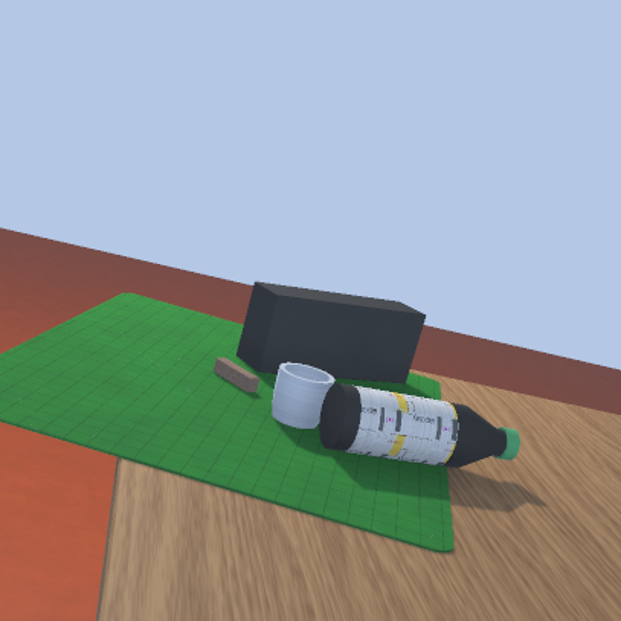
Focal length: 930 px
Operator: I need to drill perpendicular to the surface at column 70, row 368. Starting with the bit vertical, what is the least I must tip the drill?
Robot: 0°
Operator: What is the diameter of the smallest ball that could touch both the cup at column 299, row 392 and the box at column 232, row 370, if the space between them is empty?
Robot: 4.2 cm
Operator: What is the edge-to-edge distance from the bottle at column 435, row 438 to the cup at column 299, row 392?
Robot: 0.6 cm
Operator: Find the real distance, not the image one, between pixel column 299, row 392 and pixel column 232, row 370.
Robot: 11.6 cm
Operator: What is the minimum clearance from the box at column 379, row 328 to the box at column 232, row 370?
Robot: 4.8 cm
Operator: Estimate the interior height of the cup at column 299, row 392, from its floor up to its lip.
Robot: 4.4 cm
